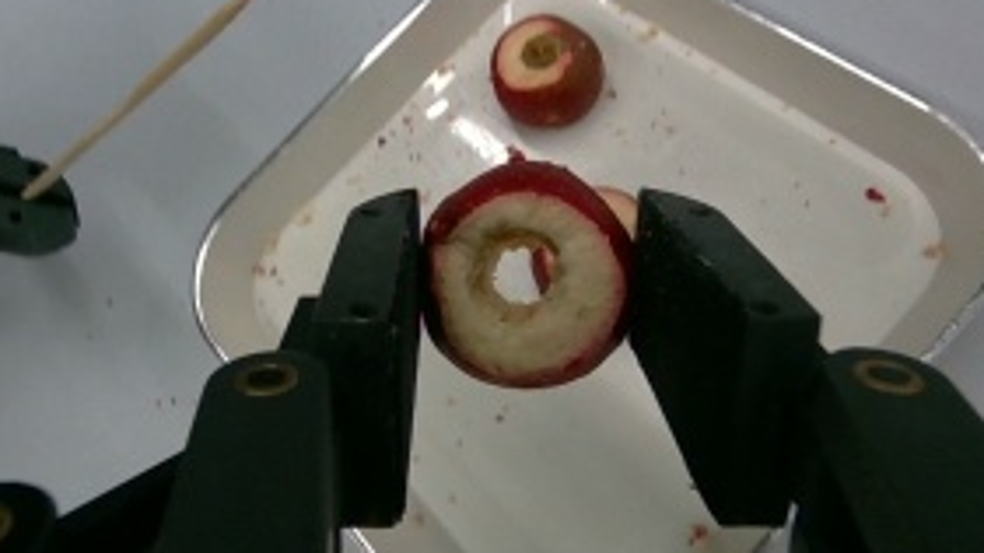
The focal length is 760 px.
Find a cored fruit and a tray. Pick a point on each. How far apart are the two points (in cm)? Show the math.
Cored fruit: pixel (520, 344), depth ≈ 8.3 cm
Tray: pixel (558, 526), depth ≈ 16.5 cm
Difference in the image plane ≈ 5.7 cm
Depth difference = 16.5 − 8.3 = 8.2 cm
Straight-line distance = √(difference in the image plane² + depth difference²) = √(5.7² + 8.2²) = 10.0 cm
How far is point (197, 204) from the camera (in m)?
0.237
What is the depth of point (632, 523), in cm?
16.0
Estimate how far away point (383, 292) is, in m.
0.075
